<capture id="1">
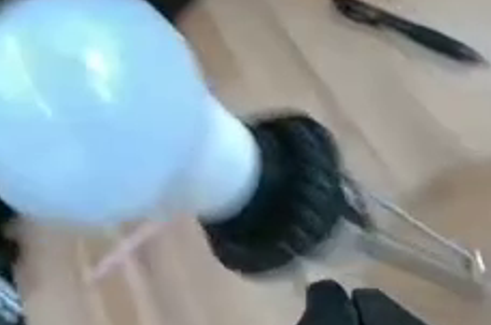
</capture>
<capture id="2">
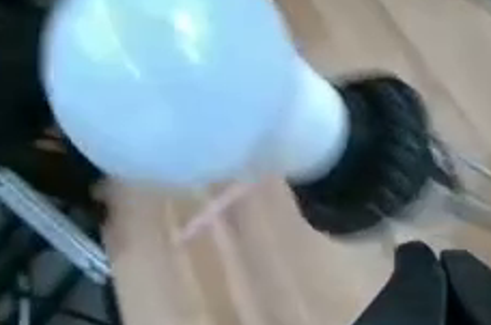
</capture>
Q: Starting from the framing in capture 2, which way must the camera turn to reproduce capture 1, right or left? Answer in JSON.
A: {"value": "right"}
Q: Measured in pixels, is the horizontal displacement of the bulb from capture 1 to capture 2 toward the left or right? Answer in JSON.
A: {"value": "right"}
